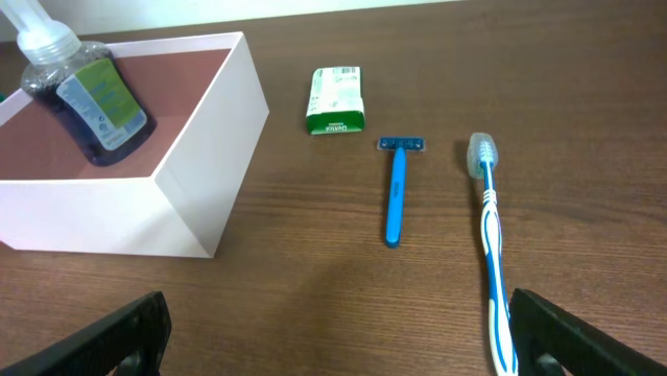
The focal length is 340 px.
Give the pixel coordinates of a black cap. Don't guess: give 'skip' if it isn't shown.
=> skip
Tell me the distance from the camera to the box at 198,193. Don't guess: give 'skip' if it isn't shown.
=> 240 millimeters
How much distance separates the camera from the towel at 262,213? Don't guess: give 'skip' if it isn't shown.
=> skip
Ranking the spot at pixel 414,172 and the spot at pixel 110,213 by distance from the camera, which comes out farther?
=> The spot at pixel 414,172
